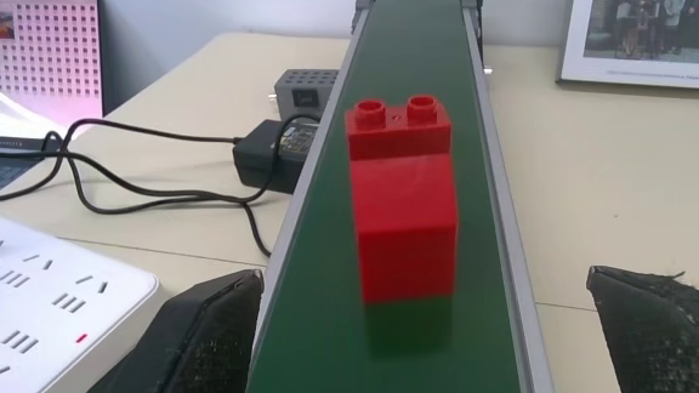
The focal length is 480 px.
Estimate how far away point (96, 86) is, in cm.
76.4
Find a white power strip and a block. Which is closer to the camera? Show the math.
White power strip: pixel (77, 308), depth ~ 23.1 cm
Block: pixel (416, 129), depth ~ 15.3 cm
Compare the depths: 15.3 < 23.1
Closer: block
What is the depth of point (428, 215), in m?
0.151
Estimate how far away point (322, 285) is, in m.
0.179
